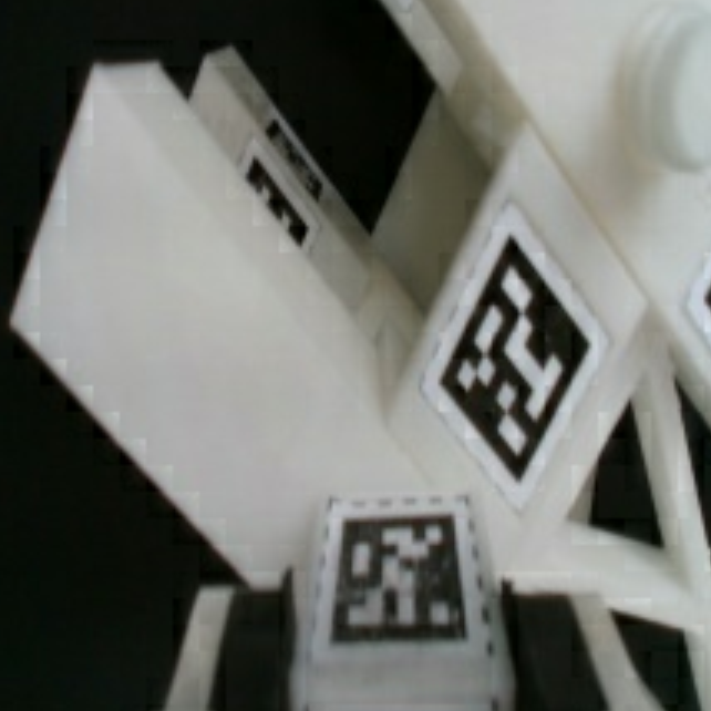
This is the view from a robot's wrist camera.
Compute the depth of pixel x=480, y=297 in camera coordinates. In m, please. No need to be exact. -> 0.10 m from the camera.
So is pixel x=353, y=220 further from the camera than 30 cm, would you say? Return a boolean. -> false
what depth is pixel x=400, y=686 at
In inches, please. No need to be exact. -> 3 in from the camera.
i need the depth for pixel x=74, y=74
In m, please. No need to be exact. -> Looks like 0.19 m.
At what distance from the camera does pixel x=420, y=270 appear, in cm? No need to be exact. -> Its depth is about 20 cm.
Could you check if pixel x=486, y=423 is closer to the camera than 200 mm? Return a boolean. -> true
